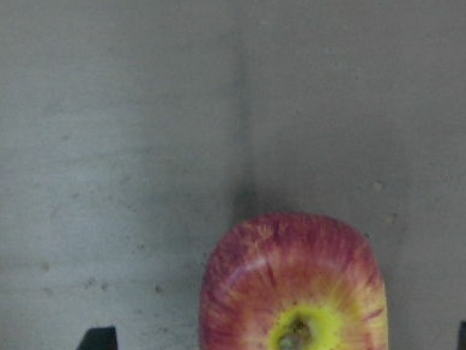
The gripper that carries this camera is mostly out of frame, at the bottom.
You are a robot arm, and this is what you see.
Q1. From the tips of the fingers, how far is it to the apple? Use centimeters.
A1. 1.5 centimeters

